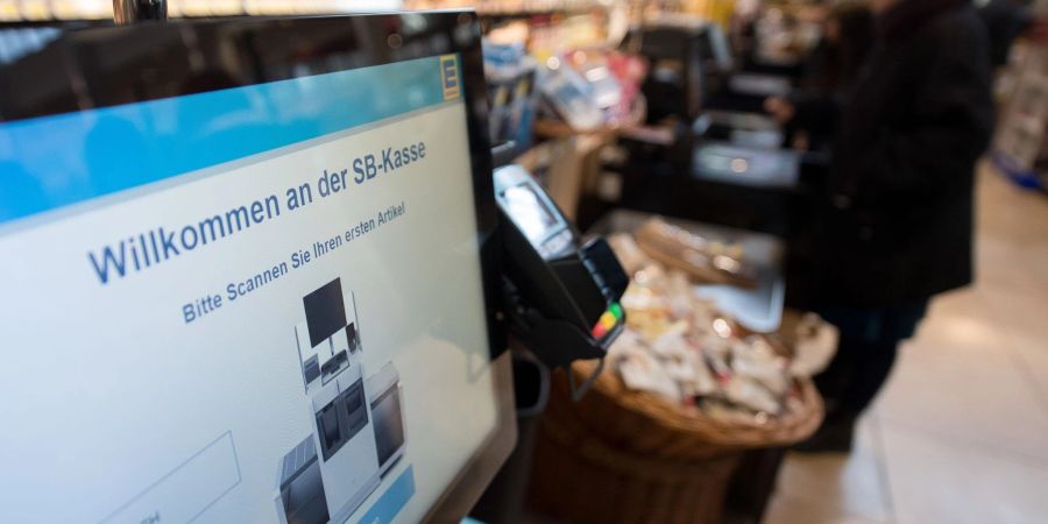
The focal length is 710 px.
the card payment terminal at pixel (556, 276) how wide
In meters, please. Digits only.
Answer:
0.094
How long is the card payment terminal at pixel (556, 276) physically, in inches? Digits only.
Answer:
6.7
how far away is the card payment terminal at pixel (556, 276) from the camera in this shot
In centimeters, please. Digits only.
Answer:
56.1
